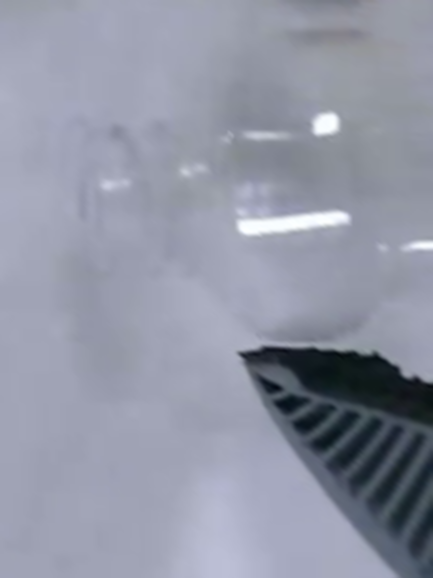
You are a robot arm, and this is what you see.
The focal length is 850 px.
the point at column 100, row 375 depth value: 12.7cm
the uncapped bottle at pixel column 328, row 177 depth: 13.8cm
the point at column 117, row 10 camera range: 12.8cm
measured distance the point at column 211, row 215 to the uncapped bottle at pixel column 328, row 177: 2.0cm
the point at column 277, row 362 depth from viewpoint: 12.2cm
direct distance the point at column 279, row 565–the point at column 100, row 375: 4.4cm
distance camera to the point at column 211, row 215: 13.4cm
